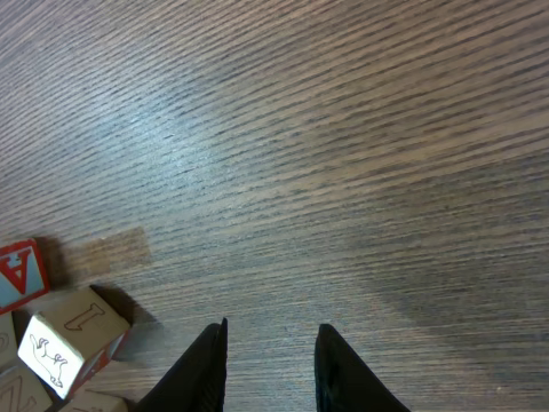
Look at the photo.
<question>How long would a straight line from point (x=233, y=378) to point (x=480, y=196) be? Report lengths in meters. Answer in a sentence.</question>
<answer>The real-world distance between point (x=233, y=378) and point (x=480, y=196) is approximately 0.122 meters.</answer>
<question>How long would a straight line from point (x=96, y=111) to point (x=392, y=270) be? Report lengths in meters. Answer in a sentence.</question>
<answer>The real-world distance between point (x=96, y=111) and point (x=392, y=270) is approximately 0.133 meters.</answer>
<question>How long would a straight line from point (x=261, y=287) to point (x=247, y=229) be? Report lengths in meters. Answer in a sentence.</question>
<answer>The real-world distance between point (x=261, y=287) and point (x=247, y=229) is approximately 0.024 meters.</answer>
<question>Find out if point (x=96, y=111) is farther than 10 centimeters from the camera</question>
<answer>Yep</answer>
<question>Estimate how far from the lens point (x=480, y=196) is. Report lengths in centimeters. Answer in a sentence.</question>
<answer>The estimated depth of point (x=480, y=196) from the camera is 11.2 centimeters.</answer>
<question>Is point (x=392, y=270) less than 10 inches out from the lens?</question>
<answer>Yep</answer>
